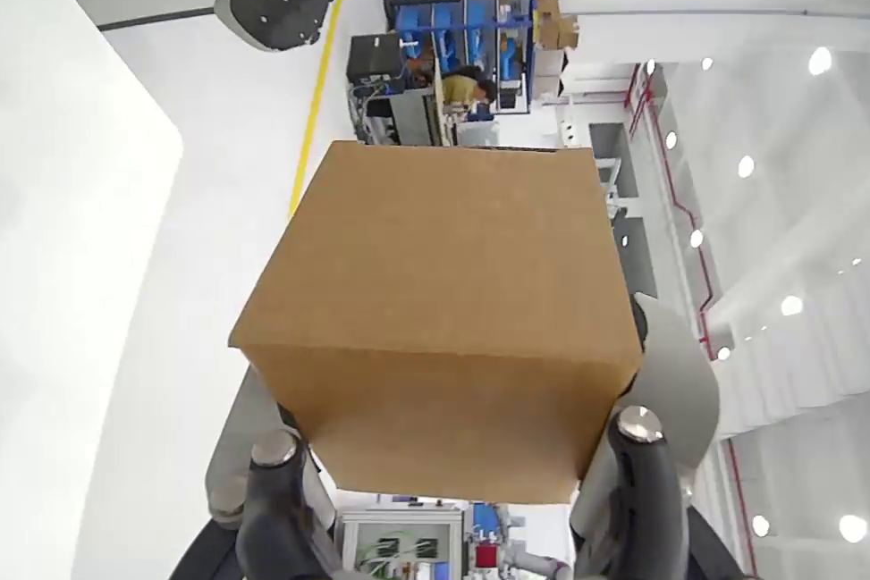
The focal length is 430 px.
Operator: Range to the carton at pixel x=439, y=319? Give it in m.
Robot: Close to 0.084 m.
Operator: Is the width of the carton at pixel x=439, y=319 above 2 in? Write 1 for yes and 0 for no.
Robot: 1
